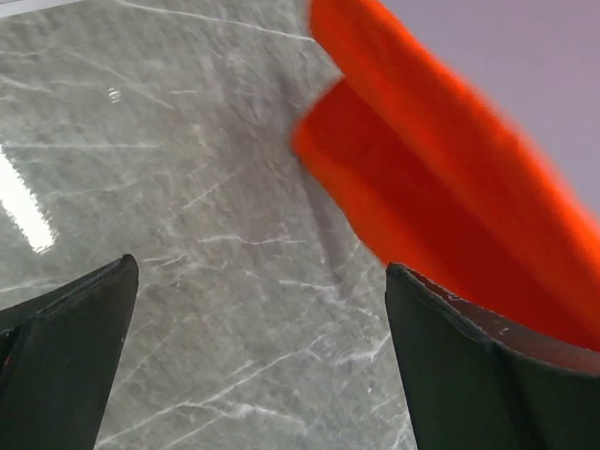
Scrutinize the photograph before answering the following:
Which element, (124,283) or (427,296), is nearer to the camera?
(427,296)

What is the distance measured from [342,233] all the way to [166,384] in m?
0.259

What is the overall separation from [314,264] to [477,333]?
0.405m

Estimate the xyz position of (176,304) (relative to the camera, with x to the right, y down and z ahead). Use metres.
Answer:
(-0.110, 0.070, 0.381)

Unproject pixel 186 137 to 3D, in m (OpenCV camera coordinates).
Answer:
(-0.105, -0.081, 0.397)

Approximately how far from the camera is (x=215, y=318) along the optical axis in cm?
40.6

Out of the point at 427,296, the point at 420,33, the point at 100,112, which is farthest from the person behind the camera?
the point at 420,33

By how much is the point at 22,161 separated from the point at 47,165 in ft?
0.054

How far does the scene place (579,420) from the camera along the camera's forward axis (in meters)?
0.057

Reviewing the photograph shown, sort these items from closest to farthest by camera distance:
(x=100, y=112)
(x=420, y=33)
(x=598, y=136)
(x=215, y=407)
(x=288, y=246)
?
(x=100, y=112)
(x=215, y=407)
(x=288, y=246)
(x=598, y=136)
(x=420, y=33)

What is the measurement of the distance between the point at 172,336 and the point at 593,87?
51.8 centimetres

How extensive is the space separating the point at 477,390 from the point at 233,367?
14.24 inches

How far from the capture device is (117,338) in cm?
13.1

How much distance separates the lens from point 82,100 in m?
0.338

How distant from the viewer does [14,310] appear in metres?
0.095

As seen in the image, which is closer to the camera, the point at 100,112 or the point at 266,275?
the point at 100,112

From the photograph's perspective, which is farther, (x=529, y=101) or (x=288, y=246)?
(x=529, y=101)

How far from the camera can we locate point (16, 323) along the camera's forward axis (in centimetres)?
8.7

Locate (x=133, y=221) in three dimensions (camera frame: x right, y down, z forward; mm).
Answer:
(-141, -3, 360)

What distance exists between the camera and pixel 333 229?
515 mm

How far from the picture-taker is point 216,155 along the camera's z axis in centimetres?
41.7

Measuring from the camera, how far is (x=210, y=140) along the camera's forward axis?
413 mm

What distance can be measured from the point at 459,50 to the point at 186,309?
46.5 centimetres
